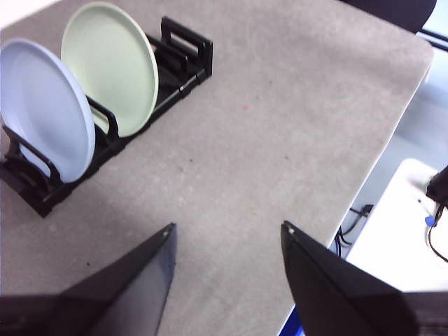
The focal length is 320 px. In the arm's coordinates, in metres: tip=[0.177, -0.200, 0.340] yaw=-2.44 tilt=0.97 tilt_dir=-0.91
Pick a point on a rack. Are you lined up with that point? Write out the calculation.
Rack: pixel (36, 190)
Spot straight below the gripper: below the image
Error right in the image ≈ -0.260 m
Error up in the image ≈ 0.192 m
Image right, in the arm's axes = (cos(yaw), sin(yaw)) = (cos(-2.44), sin(-2.44)) = (-0.764, -0.645)
Image up, in the arm's axes = (-sin(yaw), cos(yaw)) = (0.645, -0.764)
Move = error right * image right + error up * image up = -0.260 * (-0.764, -0.645) + 0.192 * (0.645, -0.764) = (0.322, 0.021) m
Target = tip + move = (0.177, -0.200) + (0.322, 0.021) = (0.499, -0.179) m
Length of the move = sqrt(0.322^2 + 0.021^2) = 0.323 m
Lined up (within 0.02 m)? 0.323 >= 0.02, so no
